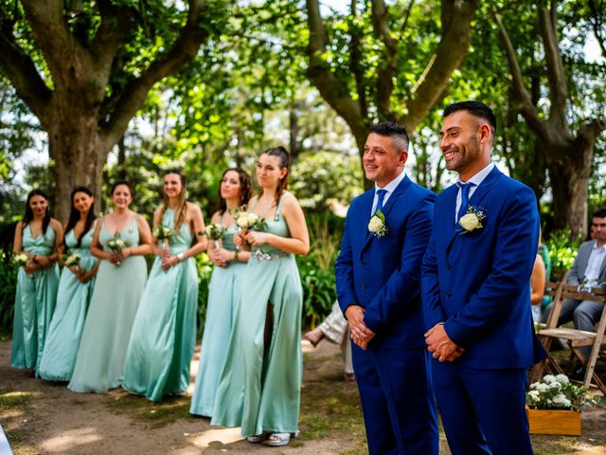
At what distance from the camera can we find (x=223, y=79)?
15.5 metres

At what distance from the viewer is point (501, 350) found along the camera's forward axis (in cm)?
305

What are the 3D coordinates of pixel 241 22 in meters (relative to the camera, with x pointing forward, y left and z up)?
(12.98, 1.24, 4.15)

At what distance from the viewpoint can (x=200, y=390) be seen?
6.55 meters

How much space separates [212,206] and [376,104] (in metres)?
13.7

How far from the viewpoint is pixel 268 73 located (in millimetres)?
15062

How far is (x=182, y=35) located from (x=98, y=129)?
2.40m

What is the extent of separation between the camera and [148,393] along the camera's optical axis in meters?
7.16

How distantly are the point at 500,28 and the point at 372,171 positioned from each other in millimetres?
13170

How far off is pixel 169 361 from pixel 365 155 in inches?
170

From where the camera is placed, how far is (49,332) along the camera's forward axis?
8234 millimetres

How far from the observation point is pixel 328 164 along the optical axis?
3073 cm

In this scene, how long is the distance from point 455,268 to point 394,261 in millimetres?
663

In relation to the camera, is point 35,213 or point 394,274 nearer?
point 394,274

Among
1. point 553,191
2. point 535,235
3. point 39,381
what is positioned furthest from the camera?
point 553,191

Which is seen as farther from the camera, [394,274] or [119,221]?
[119,221]

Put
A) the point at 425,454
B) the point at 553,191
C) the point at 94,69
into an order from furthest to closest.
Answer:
the point at 553,191, the point at 94,69, the point at 425,454

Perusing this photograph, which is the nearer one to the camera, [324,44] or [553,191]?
[324,44]

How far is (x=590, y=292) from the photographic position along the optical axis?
7.84 metres

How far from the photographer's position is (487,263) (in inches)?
124

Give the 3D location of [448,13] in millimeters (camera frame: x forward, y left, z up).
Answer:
(11211, -2539, 3731)

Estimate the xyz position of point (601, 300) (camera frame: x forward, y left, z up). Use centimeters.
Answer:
(723, -336, -82)

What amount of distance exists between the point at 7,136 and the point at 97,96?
36.4 feet
